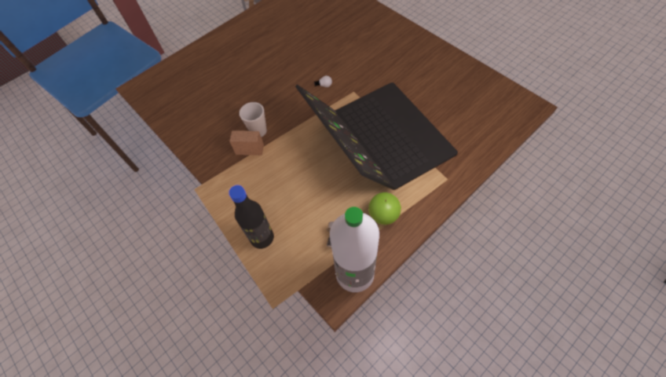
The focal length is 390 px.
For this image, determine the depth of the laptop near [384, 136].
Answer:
107.1 centimeters
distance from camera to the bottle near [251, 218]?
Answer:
81.5 centimeters
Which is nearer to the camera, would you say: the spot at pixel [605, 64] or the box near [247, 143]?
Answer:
the box near [247, 143]
